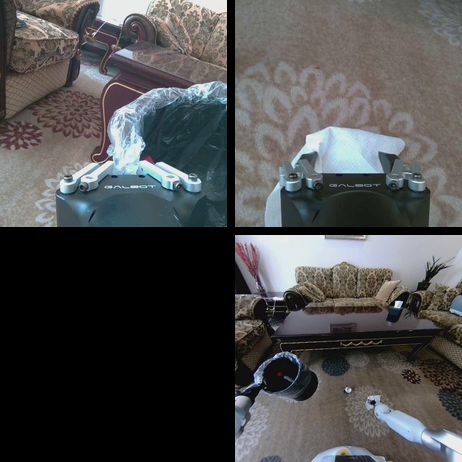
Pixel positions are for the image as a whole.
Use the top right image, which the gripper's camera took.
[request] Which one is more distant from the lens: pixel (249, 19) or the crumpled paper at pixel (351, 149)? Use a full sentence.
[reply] Given pixel (249, 19) and the crumpled paper at pixel (351, 149), the farther one from the lens is pixel (249, 19).
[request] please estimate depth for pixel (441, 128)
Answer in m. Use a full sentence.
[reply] Looking through the camera, pixel (441, 128) is about 0.328 m away.
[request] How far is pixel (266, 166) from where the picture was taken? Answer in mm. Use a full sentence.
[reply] Relative to the camera, pixel (266, 166) sits at a depth of 210 mm.
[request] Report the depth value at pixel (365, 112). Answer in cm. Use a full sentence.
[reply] The distance from the camera to pixel (365, 112) is 30.0 cm.
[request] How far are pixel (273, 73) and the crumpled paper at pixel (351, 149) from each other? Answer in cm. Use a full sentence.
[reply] Measured in 3D, the distance from pixel (273, 73) to the crumpled paper at pixel (351, 149) is 17.5 cm.
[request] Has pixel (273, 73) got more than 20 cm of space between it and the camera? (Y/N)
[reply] Y.
